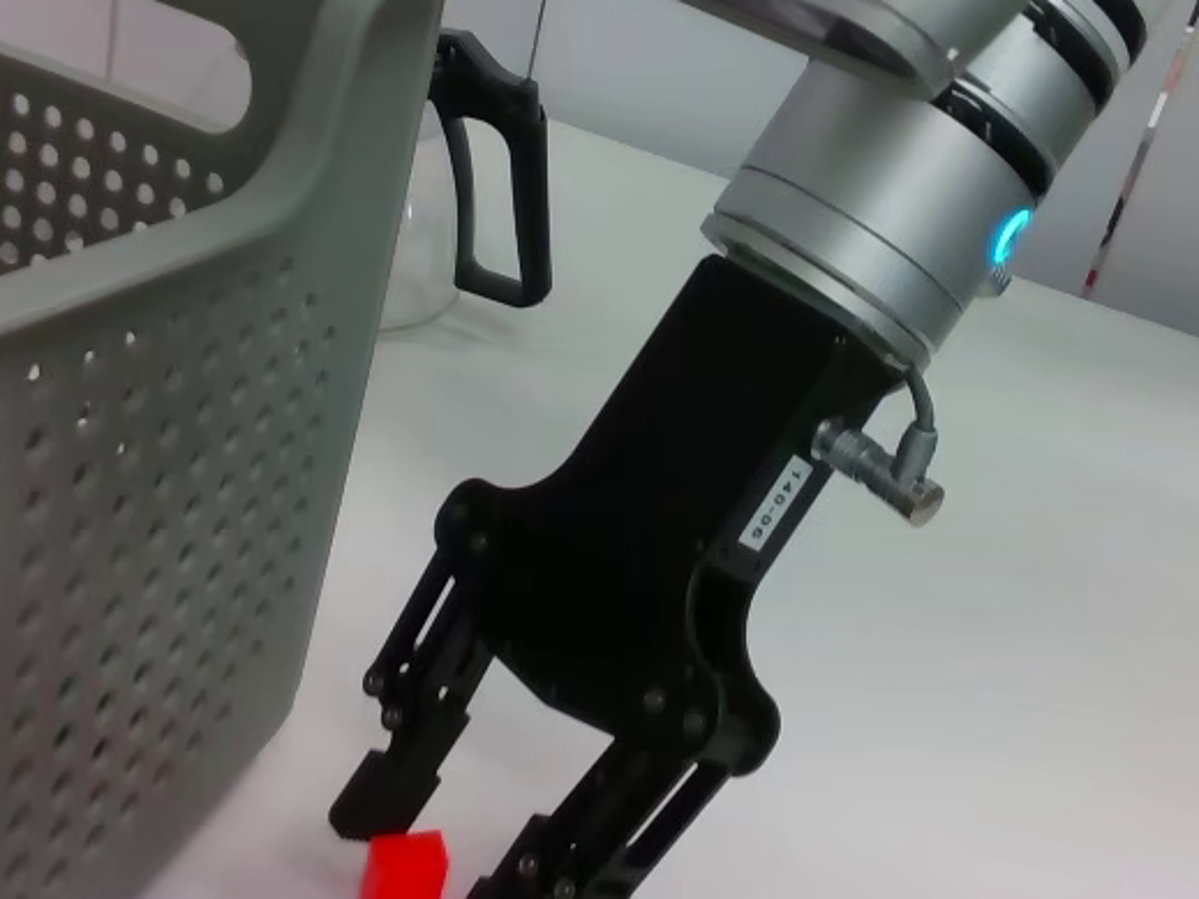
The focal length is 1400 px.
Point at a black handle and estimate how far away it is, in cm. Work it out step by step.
Location: (474, 88)
Opposite edges: (477, 40), (516, 306)
Apparent size = √((516 - 477)² + (306 - 40)²) = 269 px
True size ≈ 10.8 cm
Depth = focal length · true size / apparent size = 1400 · 10.8 / 269 = 56.2 cm
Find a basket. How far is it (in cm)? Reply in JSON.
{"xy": [160, 310], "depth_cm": 22.0}
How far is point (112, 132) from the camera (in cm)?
35.4
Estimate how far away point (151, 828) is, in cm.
28.1
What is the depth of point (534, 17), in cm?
93.2
